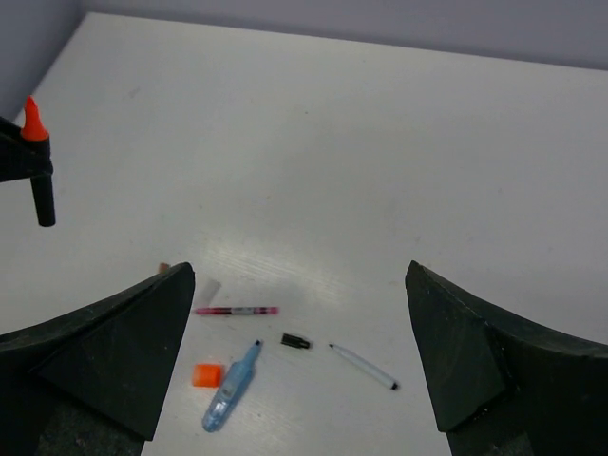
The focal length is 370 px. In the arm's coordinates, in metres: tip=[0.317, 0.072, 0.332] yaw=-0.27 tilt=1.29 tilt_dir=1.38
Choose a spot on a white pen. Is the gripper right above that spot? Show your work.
White pen: at (366, 366)
Going straight down, the gripper lands at: (379, 346)
Gap right in the picture ~ -0.016 m
Gap up in the picture ~ -0.021 m
Picture right, in the arm's axes = (cos(yaw), sin(yaw)) = (cos(-0.27), sin(-0.27)) = (0.964, -0.267)
Picture up, in the arm's axes = (-sin(yaw), cos(yaw)) = (0.267, 0.964)
Move = gap right * picture right + gap up * picture up = -0.016 * (0.964, -0.267) + (-0.021) * (0.267, 0.964) = (-0.021, -0.016) m
Goal = tip + move = (0.317, 0.072) + (-0.021, -0.016) = (0.296, 0.056) m
Length of the move = sqrt((-0.021)**2 + (-0.016)**2) = 0.026 m
Lined up (within 0.02 m)? 0.026 >= 0.02, so no
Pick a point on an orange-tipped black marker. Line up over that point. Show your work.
Orange-tipped black marker: at (34, 135)
Going straight down, the gripper lands at: (379, 346)
Gap right in the picture ~ -0.202 m
Gap up in the picture ~ 0.117 m
Picture right, in the arm's axes = (cos(yaw), sin(yaw)) = (cos(-0.27), sin(-0.27)) = (0.964, -0.267)
Picture up, in the arm's axes = (-sin(yaw), cos(yaw)) = (0.267, 0.964)
Move = gap right * picture right + gap up * picture up = -0.202 * (0.964, -0.267) + 0.117 * (0.267, 0.964) = (-0.163, 0.167) m
Goal = tip + move = (0.317, 0.072) + (-0.163, 0.167) = (0.154, 0.239) m
Length of the move = sqrt((-0.163)**2 + 0.167**2) = 0.233 m
Lined up before moving (within 0.02 m)? 0.233 >= 0.02, so no
